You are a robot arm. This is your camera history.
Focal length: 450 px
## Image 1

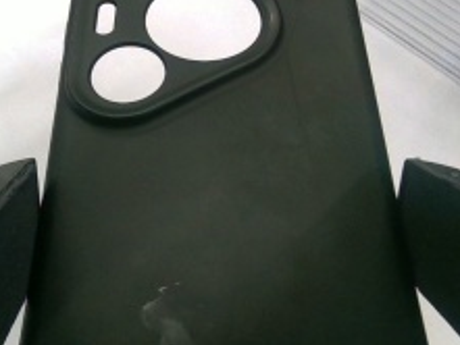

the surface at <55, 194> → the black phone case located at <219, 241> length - 3.7 cm.
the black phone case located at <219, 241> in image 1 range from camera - 9.2 cm.
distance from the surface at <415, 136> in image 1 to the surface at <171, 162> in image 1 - 18.1 cm.
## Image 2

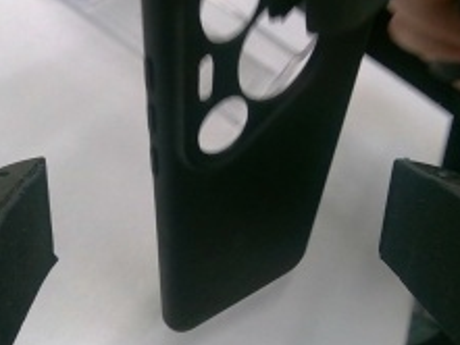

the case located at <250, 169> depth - 14.9 cm.
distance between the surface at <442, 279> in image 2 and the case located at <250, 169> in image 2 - 6.9 cm.
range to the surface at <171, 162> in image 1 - 9.8 cm.
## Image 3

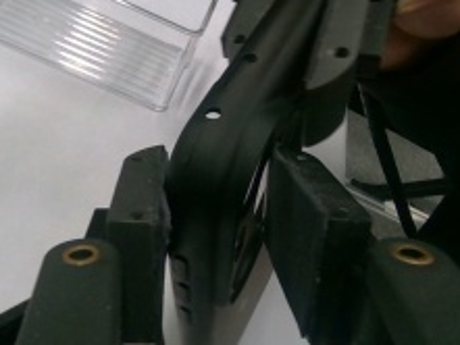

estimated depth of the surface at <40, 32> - 34.6 cm.
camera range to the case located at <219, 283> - 10.5 cm.
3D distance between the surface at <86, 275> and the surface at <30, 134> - 24.4 cm.
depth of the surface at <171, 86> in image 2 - 10.6 cm.
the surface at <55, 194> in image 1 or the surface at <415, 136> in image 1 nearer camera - The surface at <55, 194> in image 1.
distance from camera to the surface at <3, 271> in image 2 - 7.3 cm.
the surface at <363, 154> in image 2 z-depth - 39.6 cm.
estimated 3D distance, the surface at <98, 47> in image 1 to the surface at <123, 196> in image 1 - 4.0 cm.
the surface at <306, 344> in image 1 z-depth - 8.6 cm.
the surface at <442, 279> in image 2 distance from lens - 9.2 cm.
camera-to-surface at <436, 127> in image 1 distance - 25.2 cm.
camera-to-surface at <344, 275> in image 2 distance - 30.1 cm.
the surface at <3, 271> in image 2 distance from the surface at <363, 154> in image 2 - 35.6 cm.
